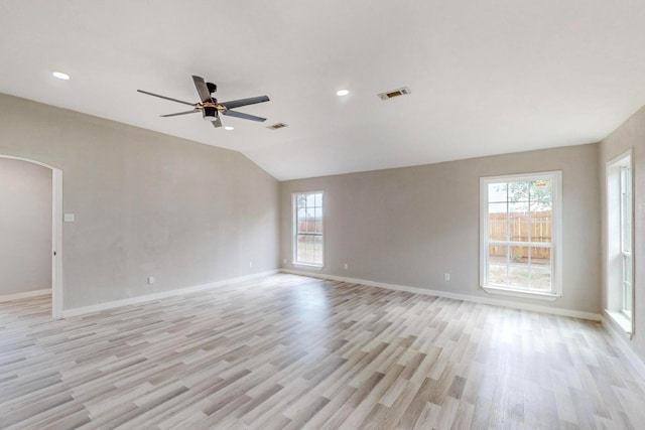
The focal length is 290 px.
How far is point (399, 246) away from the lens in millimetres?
5875

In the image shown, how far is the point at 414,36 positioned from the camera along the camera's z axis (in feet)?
7.59

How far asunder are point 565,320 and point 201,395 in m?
4.81

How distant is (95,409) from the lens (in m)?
2.18

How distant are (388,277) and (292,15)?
5.06 m

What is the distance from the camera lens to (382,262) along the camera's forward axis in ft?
20.1

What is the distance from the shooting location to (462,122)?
404cm

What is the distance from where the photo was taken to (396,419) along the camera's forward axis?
2.07 meters

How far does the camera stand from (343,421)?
2051 millimetres

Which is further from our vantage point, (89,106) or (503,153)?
(503,153)

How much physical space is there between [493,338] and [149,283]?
17.7ft

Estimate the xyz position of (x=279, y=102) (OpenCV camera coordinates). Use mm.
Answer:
(-550, -1450, 3684)

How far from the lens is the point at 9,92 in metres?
3.63

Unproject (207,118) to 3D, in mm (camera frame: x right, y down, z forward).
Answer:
(-1291, -1083, 3209)

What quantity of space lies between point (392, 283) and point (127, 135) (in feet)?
18.4

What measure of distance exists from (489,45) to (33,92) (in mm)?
5138

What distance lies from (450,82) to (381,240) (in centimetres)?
367

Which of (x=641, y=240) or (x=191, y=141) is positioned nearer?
(x=641, y=240)

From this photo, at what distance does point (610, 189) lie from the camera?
3.75 metres

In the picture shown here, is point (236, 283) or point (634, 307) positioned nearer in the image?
point (634, 307)

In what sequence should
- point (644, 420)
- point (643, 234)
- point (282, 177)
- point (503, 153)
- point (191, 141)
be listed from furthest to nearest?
point (282, 177) > point (191, 141) > point (503, 153) > point (643, 234) > point (644, 420)

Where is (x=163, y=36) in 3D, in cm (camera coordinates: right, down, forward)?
(-132, -149, 239)

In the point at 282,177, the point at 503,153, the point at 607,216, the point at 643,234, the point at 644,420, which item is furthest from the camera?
the point at 282,177
